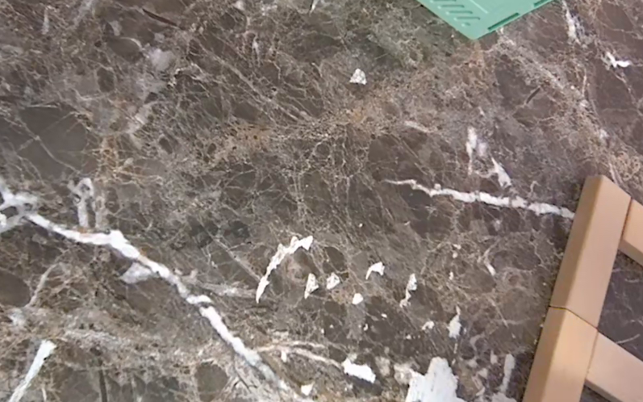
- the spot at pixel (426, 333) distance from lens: 31.5 cm
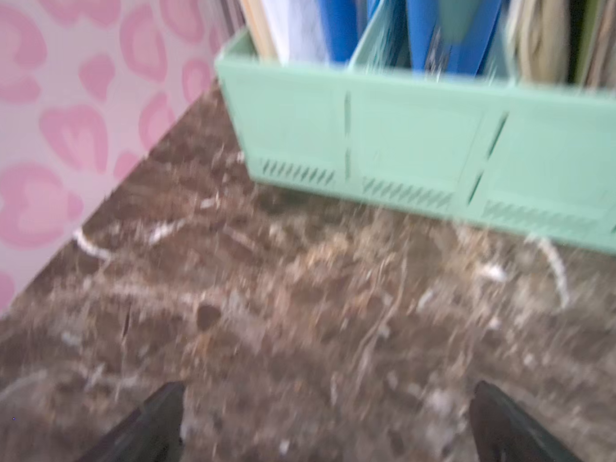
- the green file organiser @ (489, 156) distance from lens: 16.4 cm
